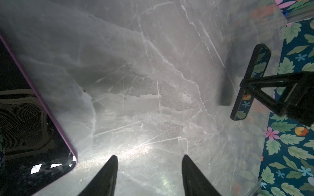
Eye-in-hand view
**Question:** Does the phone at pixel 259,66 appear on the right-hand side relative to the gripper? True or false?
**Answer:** true

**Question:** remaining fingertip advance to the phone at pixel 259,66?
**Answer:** Close to 170 millimetres.

